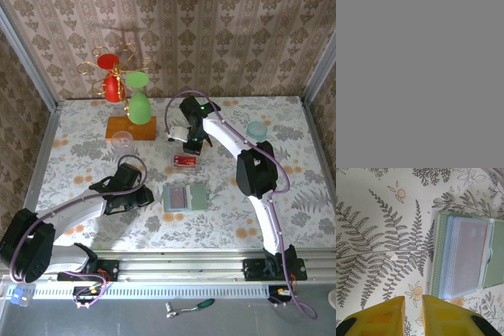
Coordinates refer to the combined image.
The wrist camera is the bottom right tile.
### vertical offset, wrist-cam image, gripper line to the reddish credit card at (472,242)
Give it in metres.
Nudge it 0.012 m up.

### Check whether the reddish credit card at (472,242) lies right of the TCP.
yes

